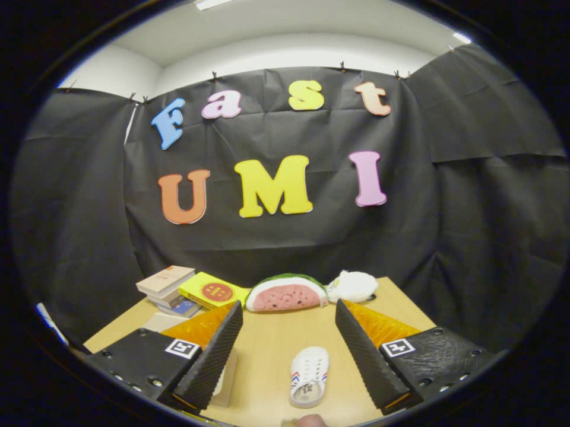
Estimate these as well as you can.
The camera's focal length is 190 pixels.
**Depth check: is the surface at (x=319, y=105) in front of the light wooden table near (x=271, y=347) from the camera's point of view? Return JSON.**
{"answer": false}

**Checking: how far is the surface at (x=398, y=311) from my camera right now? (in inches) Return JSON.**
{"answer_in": 19.4}

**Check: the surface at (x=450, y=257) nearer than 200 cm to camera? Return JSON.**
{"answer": true}

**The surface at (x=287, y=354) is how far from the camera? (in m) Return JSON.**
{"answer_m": 0.374}

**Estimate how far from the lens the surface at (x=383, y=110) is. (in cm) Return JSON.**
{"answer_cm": 88.7}

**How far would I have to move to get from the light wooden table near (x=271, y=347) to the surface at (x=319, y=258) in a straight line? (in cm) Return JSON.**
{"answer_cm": 59.6}

